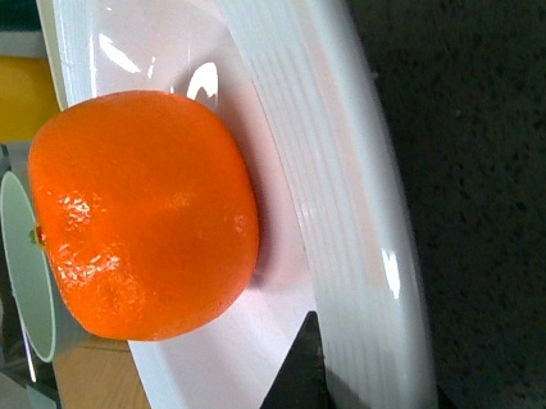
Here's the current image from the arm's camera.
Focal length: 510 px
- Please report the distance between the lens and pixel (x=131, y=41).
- Depth: 179 mm.
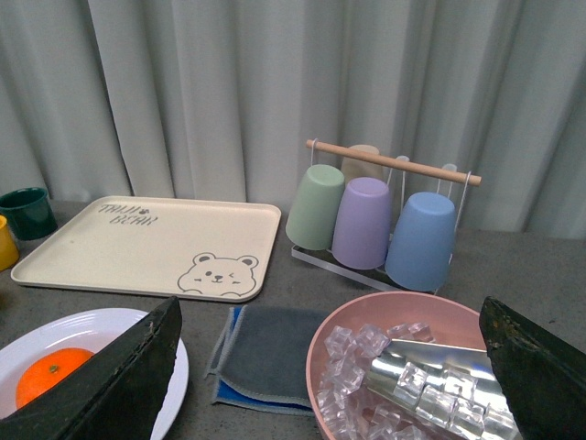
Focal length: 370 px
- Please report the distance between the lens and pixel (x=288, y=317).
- Depth: 459 mm.
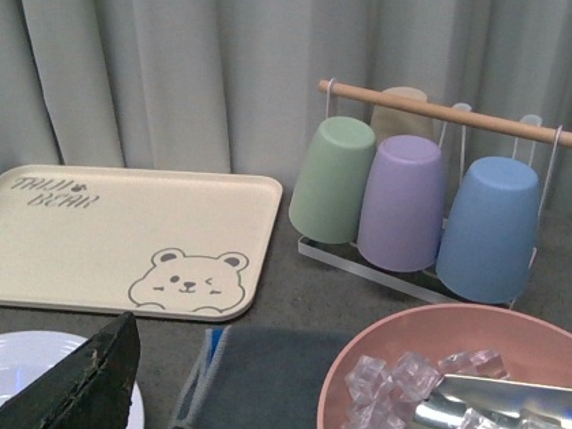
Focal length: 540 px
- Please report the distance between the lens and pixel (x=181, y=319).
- Depth: 516 mm.
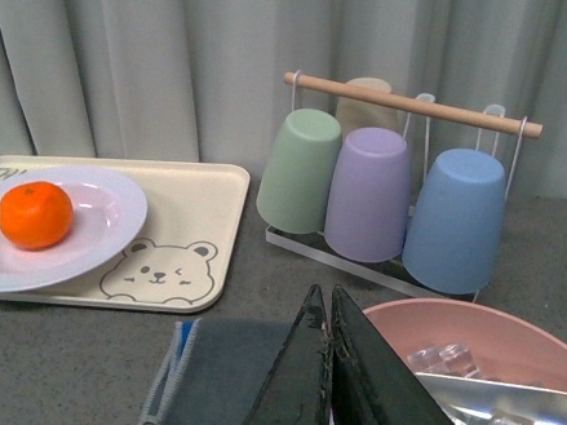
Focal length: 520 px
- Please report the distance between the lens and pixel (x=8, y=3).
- Depth: 561 mm.
